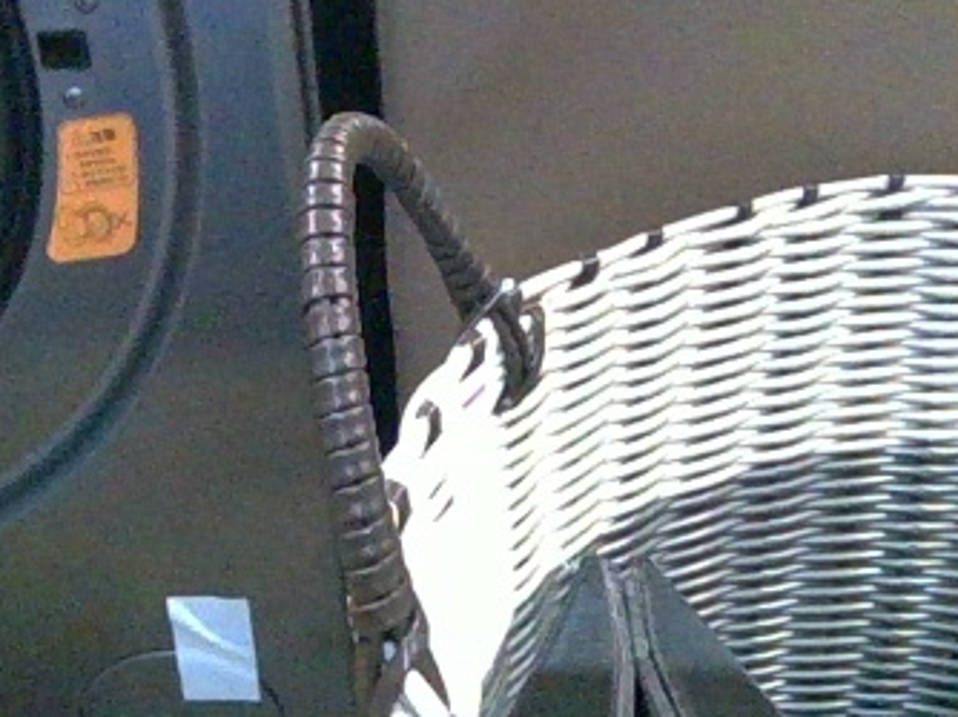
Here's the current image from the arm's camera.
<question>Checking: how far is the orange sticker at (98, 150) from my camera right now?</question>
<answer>46.6 cm, roughly.</answer>
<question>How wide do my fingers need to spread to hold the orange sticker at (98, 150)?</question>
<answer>Approximately 3.5 cm.</answer>
